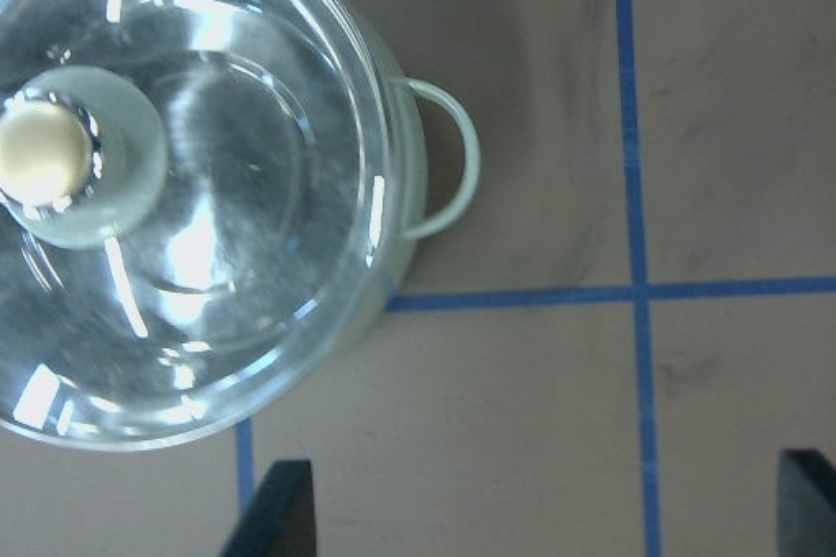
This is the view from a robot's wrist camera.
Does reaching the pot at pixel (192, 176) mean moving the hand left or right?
Left

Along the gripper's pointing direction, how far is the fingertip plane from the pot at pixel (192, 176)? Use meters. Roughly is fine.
0.23 metres

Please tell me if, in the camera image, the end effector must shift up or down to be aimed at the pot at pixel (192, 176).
Up

